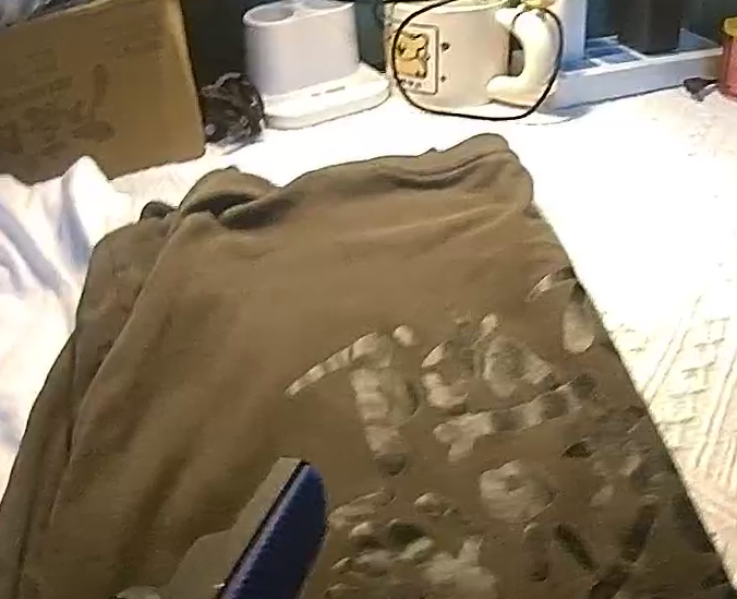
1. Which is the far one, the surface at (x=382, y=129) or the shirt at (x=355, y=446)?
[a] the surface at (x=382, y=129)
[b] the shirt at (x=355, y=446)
[a] the surface at (x=382, y=129)
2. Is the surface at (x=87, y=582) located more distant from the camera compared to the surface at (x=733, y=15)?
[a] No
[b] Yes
[a] No
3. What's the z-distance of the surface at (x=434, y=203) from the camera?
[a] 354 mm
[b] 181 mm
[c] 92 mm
[a] 354 mm
